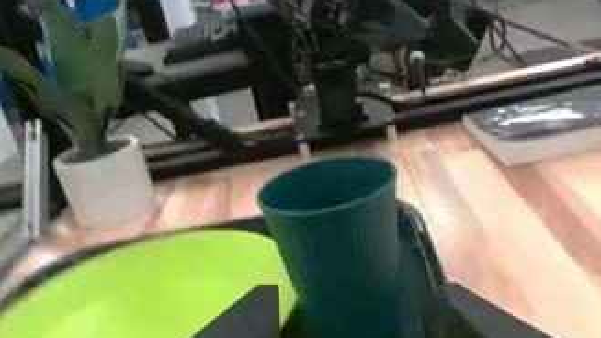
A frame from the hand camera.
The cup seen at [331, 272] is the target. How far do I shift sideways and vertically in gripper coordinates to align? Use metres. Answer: Shift 0.007 m to the right and 0.092 m down.
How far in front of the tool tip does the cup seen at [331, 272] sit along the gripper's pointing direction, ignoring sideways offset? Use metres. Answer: 0.199 m from the fingertips.
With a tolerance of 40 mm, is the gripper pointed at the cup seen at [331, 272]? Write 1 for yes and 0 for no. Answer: 0
